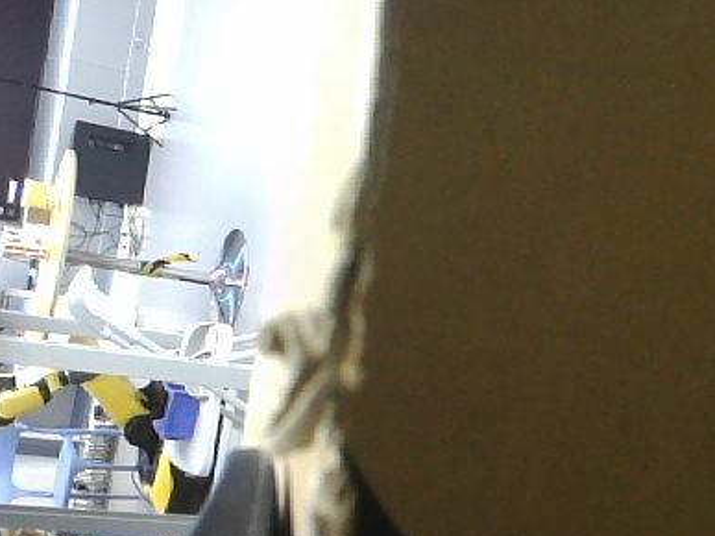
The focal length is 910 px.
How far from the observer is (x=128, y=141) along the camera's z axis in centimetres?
567.7

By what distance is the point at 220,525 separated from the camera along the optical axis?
0.094 meters

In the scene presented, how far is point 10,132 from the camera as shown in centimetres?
546.2

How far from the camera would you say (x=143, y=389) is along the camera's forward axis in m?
3.476

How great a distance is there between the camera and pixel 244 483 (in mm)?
104

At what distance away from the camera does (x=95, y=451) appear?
4.851m

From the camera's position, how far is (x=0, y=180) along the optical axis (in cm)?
545.0
